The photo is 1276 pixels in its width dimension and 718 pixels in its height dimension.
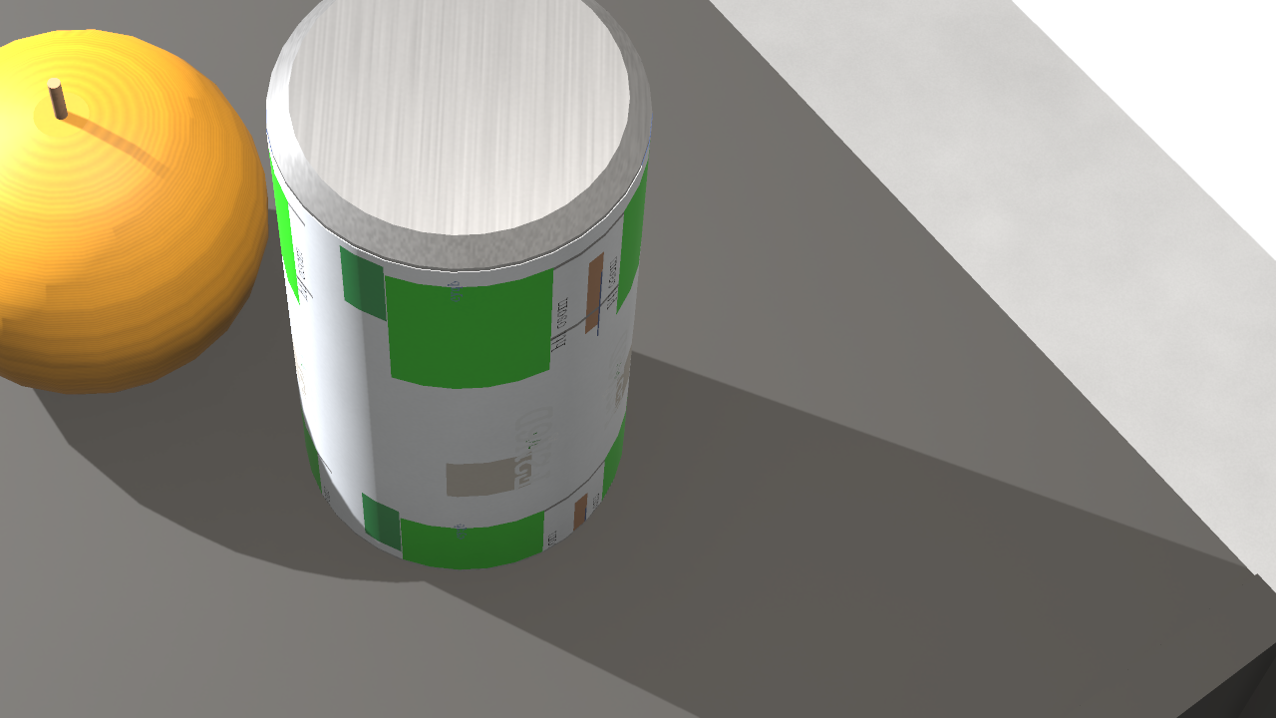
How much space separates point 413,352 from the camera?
0.466 meters

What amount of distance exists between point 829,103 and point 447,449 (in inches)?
17.17

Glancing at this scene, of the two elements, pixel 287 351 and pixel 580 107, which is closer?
pixel 580 107

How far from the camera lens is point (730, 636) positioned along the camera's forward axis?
539 millimetres

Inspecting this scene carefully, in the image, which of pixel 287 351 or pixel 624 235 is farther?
pixel 287 351

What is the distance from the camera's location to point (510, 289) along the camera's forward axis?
1.474 feet

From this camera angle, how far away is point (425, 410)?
0.483 meters

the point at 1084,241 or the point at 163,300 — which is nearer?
the point at 163,300

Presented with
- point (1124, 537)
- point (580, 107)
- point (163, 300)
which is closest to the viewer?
point (580, 107)

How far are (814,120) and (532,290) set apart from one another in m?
0.169

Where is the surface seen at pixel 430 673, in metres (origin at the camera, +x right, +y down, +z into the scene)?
(-0.041, 0.063, 0.532)

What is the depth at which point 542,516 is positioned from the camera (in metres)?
0.527

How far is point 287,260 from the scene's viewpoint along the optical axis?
1.565 ft

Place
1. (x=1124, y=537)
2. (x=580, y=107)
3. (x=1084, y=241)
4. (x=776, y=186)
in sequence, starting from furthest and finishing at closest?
1. (x=1084, y=241)
2. (x=776, y=186)
3. (x=1124, y=537)
4. (x=580, y=107)

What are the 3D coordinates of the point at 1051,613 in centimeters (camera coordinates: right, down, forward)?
(8.4, 5.2, 54.5)

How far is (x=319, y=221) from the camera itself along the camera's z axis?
445 mm

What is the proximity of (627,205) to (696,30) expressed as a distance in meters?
0.169

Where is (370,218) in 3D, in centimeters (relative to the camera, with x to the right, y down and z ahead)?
(-4.4, -2.3, 44.1)

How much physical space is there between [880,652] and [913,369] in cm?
6.7

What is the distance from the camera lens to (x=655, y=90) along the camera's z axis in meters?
0.607

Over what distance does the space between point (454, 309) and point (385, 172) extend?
0.026 metres

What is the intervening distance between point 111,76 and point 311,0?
0.103 metres

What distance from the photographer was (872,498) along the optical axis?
1.826ft
